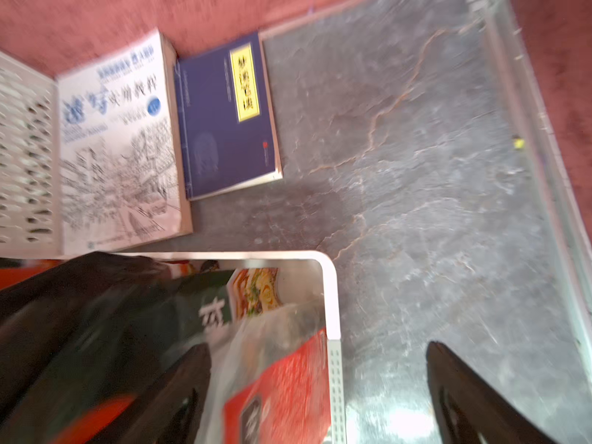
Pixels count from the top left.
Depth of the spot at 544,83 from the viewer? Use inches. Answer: 10.7 in
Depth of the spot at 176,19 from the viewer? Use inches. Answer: 13.1 in
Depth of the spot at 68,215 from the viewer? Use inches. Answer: 14.6 in
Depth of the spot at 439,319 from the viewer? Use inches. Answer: 9.9 in
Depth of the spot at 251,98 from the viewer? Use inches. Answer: 12.4 in
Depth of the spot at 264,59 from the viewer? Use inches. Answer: 13.0 in
